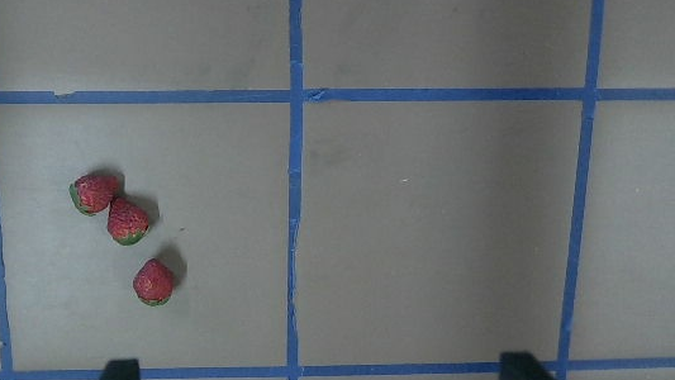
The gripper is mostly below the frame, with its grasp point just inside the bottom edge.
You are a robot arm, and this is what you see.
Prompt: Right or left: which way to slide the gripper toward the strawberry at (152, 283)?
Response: That's left.

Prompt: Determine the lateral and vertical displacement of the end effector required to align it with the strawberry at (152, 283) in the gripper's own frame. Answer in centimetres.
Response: It's 10.8 centimetres to the left and 7.1 centimetres down in the gripper's frame.

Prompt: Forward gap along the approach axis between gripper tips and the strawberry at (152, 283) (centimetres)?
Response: 29.3 centimetres from the fingertips.

